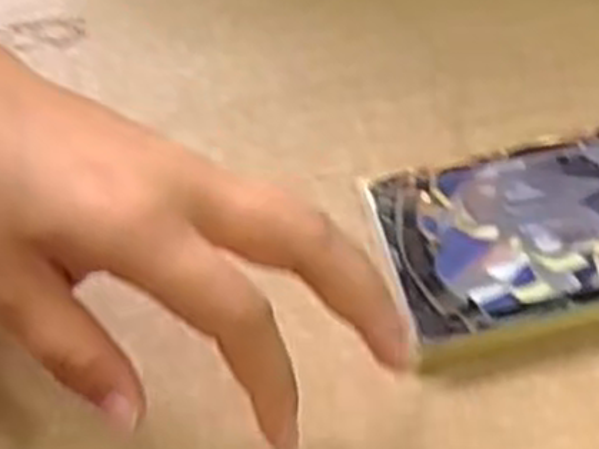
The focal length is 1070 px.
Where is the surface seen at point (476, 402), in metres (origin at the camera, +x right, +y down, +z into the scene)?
(0.065, 0.065, 0.388)

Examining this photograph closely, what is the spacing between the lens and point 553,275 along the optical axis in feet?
1.317

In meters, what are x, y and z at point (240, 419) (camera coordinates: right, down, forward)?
(-0.021, 0.070, 0.386)

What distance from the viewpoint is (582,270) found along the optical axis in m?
0.401

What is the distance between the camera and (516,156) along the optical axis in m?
0.430

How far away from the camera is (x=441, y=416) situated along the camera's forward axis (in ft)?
1.262

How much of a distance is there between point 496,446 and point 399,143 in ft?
0.434

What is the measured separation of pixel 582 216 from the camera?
1.360 ft

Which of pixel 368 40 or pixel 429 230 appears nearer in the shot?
pixel 429 230

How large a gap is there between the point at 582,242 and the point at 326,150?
112 millimetres

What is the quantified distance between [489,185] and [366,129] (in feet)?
0.193

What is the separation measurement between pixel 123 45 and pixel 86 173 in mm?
197

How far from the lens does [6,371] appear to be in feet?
1.298

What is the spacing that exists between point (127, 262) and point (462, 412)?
162 millimetres

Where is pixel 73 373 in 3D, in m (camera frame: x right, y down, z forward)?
(-0.060, 0.040, 0.290)

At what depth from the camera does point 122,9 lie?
0.477 m

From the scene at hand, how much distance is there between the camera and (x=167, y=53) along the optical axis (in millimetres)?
465

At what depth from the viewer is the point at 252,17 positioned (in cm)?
47.1

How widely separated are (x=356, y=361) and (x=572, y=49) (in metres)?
0.176
